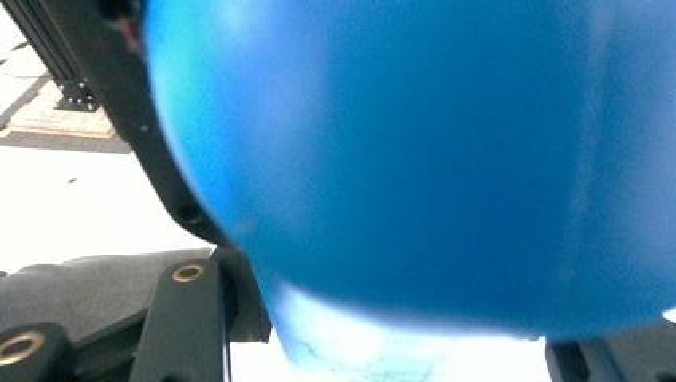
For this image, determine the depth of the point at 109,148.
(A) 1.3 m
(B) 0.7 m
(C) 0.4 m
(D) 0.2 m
(A)
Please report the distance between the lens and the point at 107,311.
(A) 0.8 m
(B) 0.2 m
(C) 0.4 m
(C)
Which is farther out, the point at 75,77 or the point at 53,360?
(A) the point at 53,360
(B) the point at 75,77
(B)
